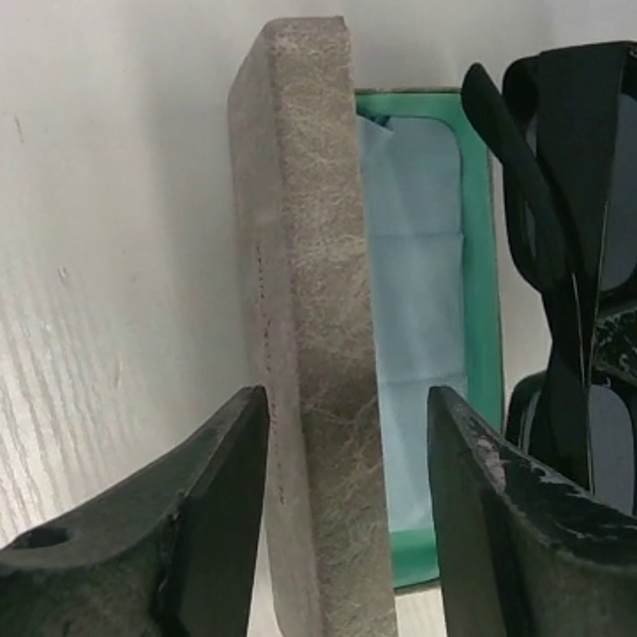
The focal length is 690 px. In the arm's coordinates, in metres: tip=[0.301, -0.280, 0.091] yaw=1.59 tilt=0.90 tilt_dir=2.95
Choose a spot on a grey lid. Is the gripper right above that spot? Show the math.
Grey lid: at (309, 332)
Going straight down, the gripper lands at: (344, 401)
Offset right in the picture ≈ -0.009 m
Offset up in the picture ≈ 0.015 m
Picture right, in the arm's axes = (cos(yaw), sin(yaw)) = (cos(1.59), sin(1.59)) = (-0.019, 1.000)
Picture up, in the arm's axes = (-sin(yaw), cos(yaw)) = (-1.000, -0.019)
Move = offset right × picture right + offset up × picture up = -0.009 × (-0.019, 1.000) + 0.015 × (-1.000, -0.019) = (-0.015, -0.009) m
Target = tip + move = (0.301, -0.280) + (-0.015, -0.009) = (0.286, -0.289) m
Distance to move = √((-0.015)² + (-0.009)²) = 0.017 m
Lined up (within 0.02 m)? 0.017 < 0.02, so yes
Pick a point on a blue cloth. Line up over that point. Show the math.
Blue cloth: at (415, 279)
Going straight down, the gripper lands at: (344, 401)
Offset right in the picture ≈ 0.044 m
Offset up in the picture ≈ 0.029 m
Picture right, in the arm's axes = (cos(yaw), sin(yaw)) = (cos(1.59), sin(1.59)) = (-0.019, 1.000)
Picture up, in the arm's axes = (-sin(yaw), cos(yaw)) = (-1.000, -0.019)
Move = offset right × picture right + offset up × picture up = 0.044 × (-0.019, 1.000) + 0.029 × (-1.000, -0.019) = (-0.030, 0.043) m
Target = tip + move = (0.301, -0.280) + (-0.030, 0.043) = (0.271, -0.237) m
Distance to move = √((-0.030)² + 0.043²) = 0.052 m
Lined up before the move (within 0.02 m)? 0.052 ≥ 0.02, so no
